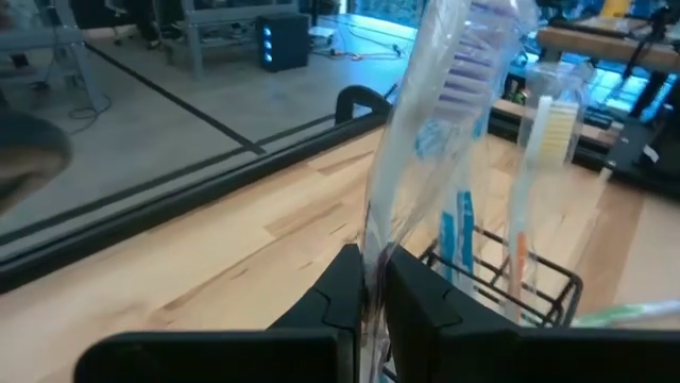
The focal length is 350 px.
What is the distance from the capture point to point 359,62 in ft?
12.751

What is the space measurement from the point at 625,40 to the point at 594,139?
123.0 cm

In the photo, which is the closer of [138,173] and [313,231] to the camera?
[313,231]

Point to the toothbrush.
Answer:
[436, 138]

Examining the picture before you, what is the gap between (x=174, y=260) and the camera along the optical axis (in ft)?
0.994

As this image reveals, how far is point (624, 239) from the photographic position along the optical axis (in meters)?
0.367

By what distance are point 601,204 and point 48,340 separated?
55.9 cm

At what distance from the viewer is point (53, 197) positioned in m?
1.642

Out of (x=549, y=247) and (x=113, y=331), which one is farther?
(x=549, y=247)

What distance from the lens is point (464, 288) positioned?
183mm

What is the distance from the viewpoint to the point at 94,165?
1890mm

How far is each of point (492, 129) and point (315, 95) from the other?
2.597 meters

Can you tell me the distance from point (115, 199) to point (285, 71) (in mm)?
2265

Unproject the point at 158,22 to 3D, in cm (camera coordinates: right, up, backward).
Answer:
(-172.9, 162.0, -321.4)

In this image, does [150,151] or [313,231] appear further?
[150,151]

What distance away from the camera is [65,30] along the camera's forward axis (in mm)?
2163

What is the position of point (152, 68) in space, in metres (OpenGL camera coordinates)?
(-1.809, 1.203, -3.256)

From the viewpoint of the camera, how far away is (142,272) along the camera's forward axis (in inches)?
11.40
